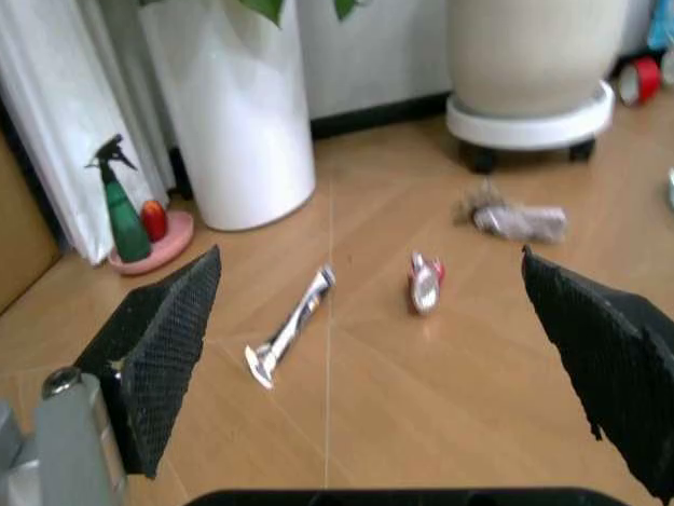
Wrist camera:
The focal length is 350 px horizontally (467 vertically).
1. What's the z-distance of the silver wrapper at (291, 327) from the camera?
58.9cm.
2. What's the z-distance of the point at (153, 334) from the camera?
7.8cm.
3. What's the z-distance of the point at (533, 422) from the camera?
44.2cm.
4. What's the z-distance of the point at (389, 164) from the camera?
106.6cm.
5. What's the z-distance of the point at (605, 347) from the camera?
8.4cm.
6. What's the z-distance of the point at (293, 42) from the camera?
85.4cm.
